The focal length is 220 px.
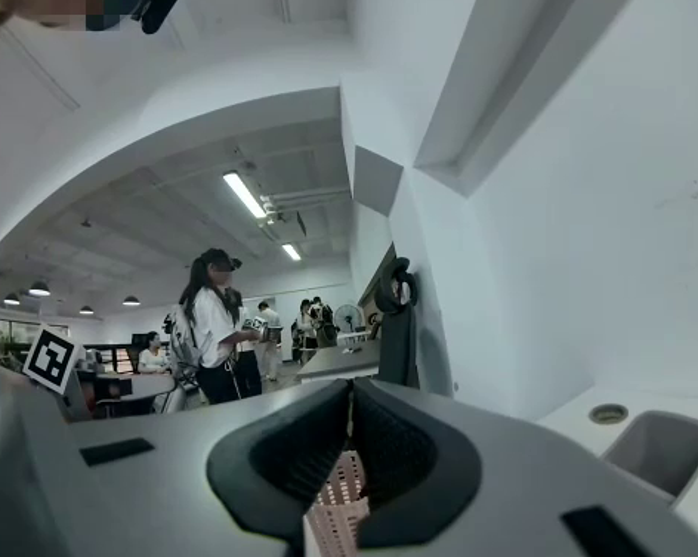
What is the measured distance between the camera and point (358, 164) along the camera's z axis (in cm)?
85.7

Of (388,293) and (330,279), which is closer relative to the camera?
(388,293)

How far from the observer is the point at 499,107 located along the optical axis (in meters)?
0.42

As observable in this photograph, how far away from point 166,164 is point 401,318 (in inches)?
143.24

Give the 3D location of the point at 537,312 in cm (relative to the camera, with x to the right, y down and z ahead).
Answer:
(48.4, 9.0, 46.6)

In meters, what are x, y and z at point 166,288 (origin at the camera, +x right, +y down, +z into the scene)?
(-4.717, 0.285, 4.881)

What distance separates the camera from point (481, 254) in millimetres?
651

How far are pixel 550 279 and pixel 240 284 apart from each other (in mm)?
5574

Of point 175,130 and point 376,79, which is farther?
point 175,130

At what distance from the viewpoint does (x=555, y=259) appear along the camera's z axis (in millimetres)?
389

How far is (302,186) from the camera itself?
343.3 cm

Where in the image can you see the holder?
(334, 516)

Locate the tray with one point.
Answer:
[660,446]

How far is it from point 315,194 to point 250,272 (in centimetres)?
294.7

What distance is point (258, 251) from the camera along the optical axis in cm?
519.7

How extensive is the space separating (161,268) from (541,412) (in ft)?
23.48

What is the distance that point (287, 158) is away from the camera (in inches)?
109.63

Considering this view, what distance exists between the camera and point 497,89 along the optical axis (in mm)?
397
